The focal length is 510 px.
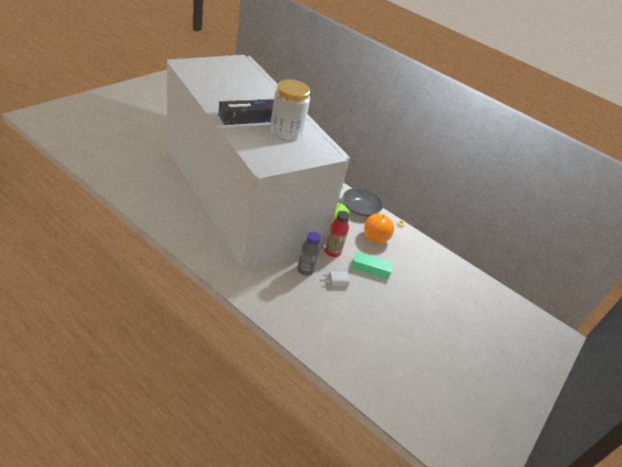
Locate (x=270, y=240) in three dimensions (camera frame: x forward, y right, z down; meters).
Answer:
(1.172, -0.093, 0.016)

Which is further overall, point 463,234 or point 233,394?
point 233,394

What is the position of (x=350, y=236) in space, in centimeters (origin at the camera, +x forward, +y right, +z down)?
(135.9, 10.5, 0.8)

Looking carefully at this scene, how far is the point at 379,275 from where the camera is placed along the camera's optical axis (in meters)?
1.26

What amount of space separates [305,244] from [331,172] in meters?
0.18

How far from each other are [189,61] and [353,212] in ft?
1.92

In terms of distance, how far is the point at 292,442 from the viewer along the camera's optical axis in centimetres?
182.7

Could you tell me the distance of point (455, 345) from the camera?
3.774 ft

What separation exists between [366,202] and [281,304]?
466 millimetres

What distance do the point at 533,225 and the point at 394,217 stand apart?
18.83 inches

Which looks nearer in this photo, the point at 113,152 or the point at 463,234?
the point at 113,152

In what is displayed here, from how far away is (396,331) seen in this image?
3.770ft

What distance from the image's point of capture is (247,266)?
46.99 inches

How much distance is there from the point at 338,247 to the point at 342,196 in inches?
10.15

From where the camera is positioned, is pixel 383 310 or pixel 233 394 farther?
pixel 233 394

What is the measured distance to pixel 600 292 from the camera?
1539 millimetres

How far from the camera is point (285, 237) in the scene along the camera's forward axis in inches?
47.09

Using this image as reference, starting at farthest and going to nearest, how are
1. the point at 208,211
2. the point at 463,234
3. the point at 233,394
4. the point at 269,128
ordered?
the point at 233,394 → the point at 463,234 → the point at 208,211 → the point at 269,128

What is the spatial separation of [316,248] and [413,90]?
758mm

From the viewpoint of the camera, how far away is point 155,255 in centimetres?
236.0

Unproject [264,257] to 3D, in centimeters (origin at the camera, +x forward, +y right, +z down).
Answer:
(120.3, -11.0, 5.7)

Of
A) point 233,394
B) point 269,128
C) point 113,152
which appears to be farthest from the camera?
point 233,394

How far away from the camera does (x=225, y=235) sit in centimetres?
125.1
